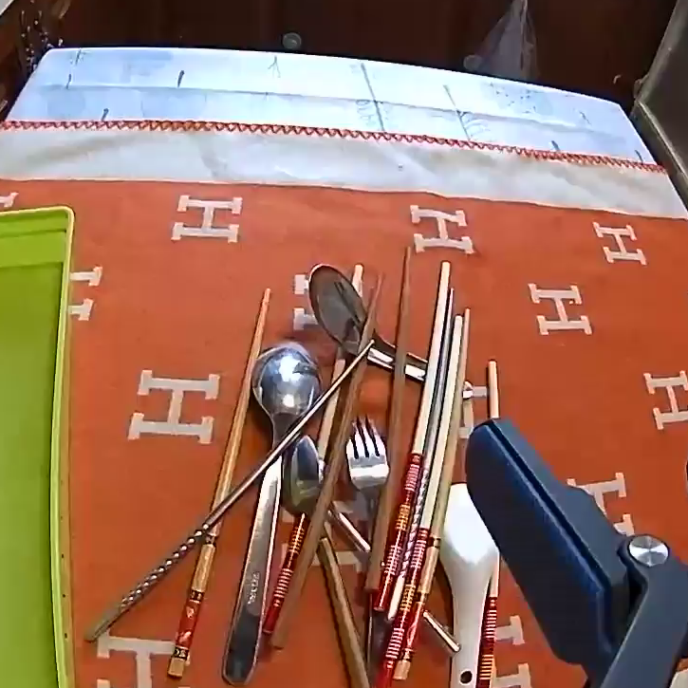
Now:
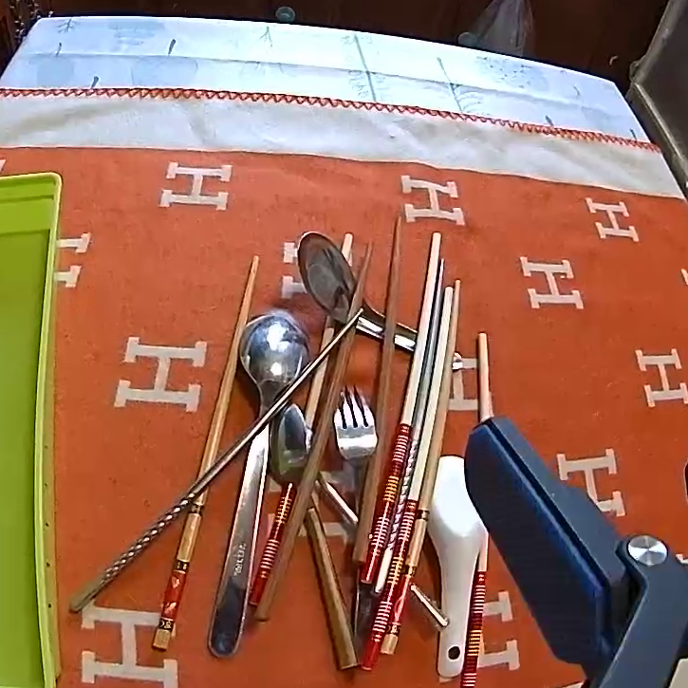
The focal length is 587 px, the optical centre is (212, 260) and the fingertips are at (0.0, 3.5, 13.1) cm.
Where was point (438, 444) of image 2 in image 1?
[450, 472]
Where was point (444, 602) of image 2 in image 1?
[456, 628]
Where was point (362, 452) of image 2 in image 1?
[375, 481]
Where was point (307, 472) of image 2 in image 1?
[320, 501]
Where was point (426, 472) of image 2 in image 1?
[437, 500]
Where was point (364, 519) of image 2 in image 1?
[377, 548]
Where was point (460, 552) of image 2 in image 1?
[472, 579]
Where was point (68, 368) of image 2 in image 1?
[83, 401]
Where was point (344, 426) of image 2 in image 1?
[357, 457]
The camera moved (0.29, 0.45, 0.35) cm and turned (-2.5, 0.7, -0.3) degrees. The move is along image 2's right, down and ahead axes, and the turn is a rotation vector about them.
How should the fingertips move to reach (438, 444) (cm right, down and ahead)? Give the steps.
In image 1: (450, 472)
Lens distortion: too large to triangulate
Depth ≈ 28.6 cm
Right of the camera ≈ 12.1 cm
Down from the camera ≈ 9.9 cm
Offset = (right, down, depth) − fingertips = (12.1, 9.9, 28.6) − (0.0, 3.5, 13.1) = (12.1, 6.4, 15.5) cm
Between the fingers? no
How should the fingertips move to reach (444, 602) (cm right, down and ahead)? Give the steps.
In image 1: (456, 628)
Lens distortion: too large to triangulate
Depth ≈ 23.8 cm
Right of the camera ≈ 11.5 cm
Down from the camera ≈ 17.0 cm
Offset = (right, down, depth) − fingertips = (11.5, 17.0, 23.8) − (0.0, 3.5, 13.1) = (11.5, 13.5, 10.7) cm
Between the fingers? no
